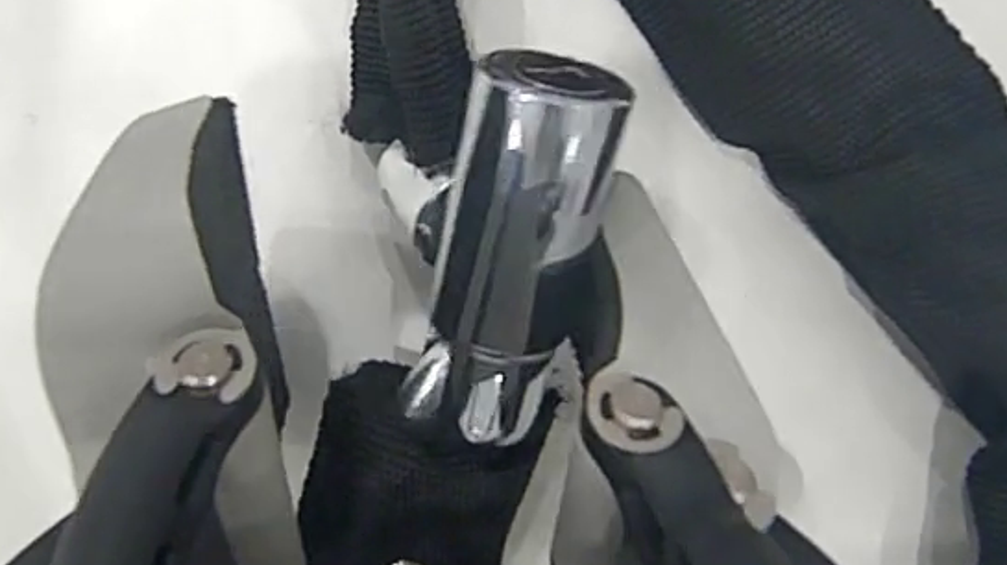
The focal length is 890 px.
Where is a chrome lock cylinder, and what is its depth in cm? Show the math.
Pixel: (521, 213)
Opposite edges: (458, 433), (562, 58)
Size in pixels = √((562 - 458)² + (433 - 58)²) = 389 px
Actual size ≈ 4.7 cm
Depth = focal length × actual size / size in pixels = 890 × 4.7 / 389 = 10.8 cm
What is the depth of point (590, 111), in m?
0.099
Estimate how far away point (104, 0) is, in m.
0.149
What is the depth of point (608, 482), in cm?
8.5
